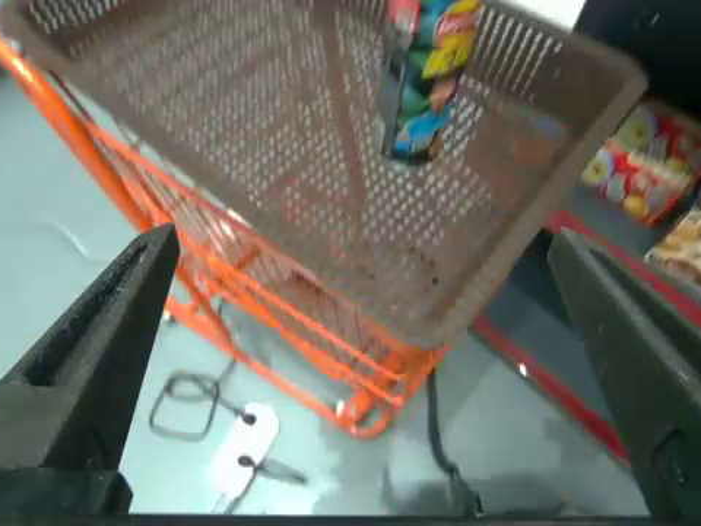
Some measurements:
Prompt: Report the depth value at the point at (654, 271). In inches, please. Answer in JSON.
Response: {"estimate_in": 29.4}

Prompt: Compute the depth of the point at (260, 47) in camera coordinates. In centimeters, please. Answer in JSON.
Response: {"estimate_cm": 56.0}

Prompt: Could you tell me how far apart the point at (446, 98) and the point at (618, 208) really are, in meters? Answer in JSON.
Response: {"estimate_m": 0.520}

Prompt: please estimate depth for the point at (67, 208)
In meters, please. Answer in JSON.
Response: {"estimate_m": 1.205}

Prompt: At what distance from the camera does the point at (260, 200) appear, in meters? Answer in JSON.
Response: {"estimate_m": 0.465}

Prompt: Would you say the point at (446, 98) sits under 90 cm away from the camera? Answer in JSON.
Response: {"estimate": true}

